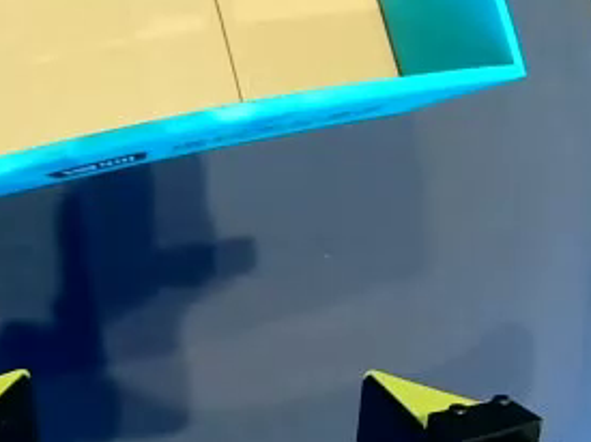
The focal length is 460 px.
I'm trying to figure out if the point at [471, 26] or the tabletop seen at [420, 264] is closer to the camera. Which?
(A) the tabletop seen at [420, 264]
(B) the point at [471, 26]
B
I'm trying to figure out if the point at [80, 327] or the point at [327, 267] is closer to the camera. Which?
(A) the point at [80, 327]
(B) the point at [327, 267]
A
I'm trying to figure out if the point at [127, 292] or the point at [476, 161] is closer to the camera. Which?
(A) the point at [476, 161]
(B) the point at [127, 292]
B
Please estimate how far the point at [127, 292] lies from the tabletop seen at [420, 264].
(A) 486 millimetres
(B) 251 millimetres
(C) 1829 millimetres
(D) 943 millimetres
B
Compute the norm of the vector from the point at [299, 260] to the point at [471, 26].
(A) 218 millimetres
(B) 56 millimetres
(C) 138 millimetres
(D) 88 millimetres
A
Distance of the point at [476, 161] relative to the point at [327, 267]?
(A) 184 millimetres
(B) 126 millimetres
A
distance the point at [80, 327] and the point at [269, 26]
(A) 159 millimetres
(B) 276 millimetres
B
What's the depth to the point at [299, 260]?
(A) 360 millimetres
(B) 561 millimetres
A
